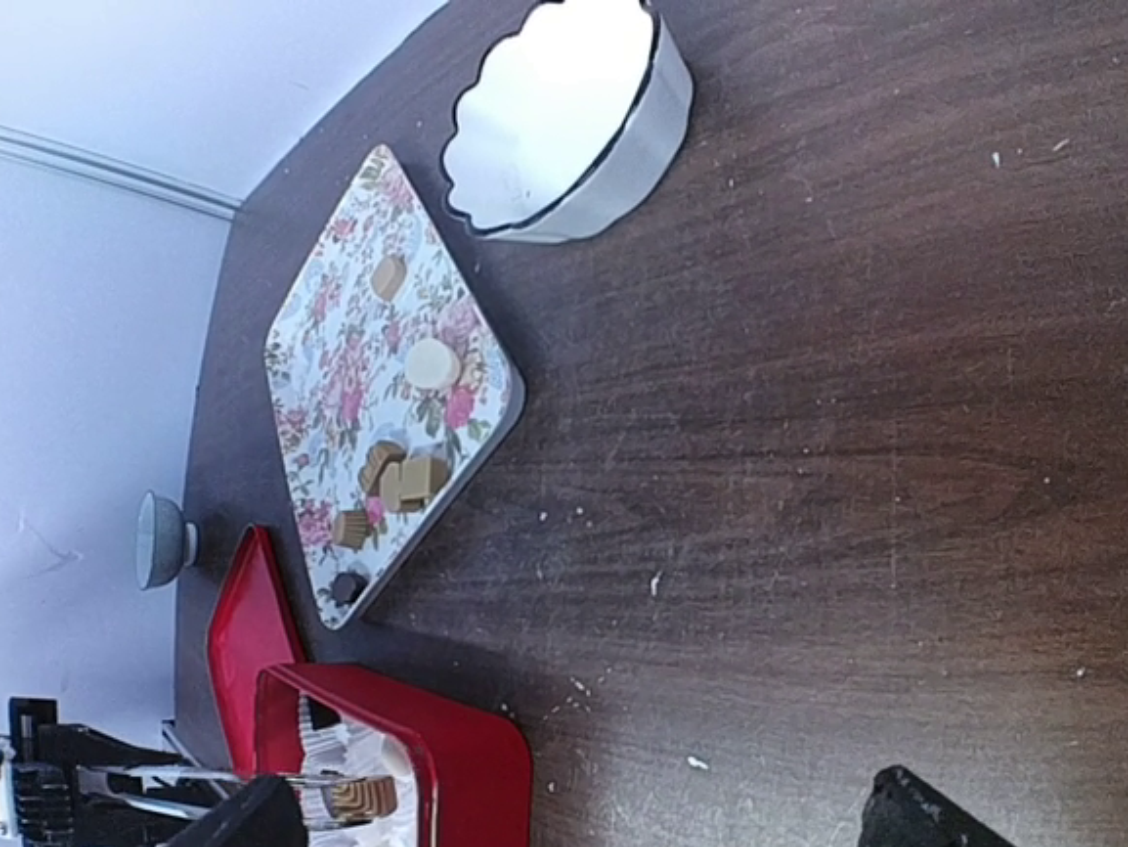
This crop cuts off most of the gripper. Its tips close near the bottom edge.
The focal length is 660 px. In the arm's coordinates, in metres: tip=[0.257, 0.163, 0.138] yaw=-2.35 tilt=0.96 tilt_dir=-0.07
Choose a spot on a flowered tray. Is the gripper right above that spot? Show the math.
Flowered tray: pixel (341, 341)
Where the gripper would land: (865, 713)
Offset right in the image ≈ -0.332 m
Offset up in the image ≈ 0.235 m
Image right, in the arm's axes = (cos(yaw), sin(yaw)) = (cos(-2.35), sin(-2.35)) = (-0.703, -0.711)
Image up, in the arm's axes = (-sin(yaw), cos(yaw)) = (0.711, -0.703)
Move = offset right × image right + offset up × image up = -0.332 × (-0.703, -0.711) + 0.235 × (0.711, -0.703) = (0.400, 0.071) m
Target = tip + move = (0.257, 0.163) + (0.400, 0.071) = (0.657, 0.234) m
Distance to move = √(0.400² + 0.071²) = 0.406 m
Lined up (within 0.02 m)? 0.406 ≥ 0.02, so no
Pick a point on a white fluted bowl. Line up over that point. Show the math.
White fluted bowl: pixel (571, 118)
Where the gripper would land: (865, 713)
Offset right in the image ≈ -0.101 m
Offset up in the image ≈ 0.282 m
Image right, in the arm's axes = (cos(yaw), sin(yaw)) = (cos(-2.35), sin(-2.35)) = (-0.703, -0.711)
Image up, in the arm's axes = (-sin(yaw), cos(yaw)) = (0.711, -0.703)
Move = offset right × image right + offset up × image up = -0.101 × (-0.703, -0.711) + 0.282 × (0.711, -0.703) = (0.272, -0.126) m
Target = tip + move = (0.257, 0.163) + (0.272, -0.126) = (0.529, 0.037) m
Distance to move = √(0.272² + (-0.126)²) = 0.300 m
Lined up before moving (within 0.02 m)? 0.300 ≥ 0.02, so no
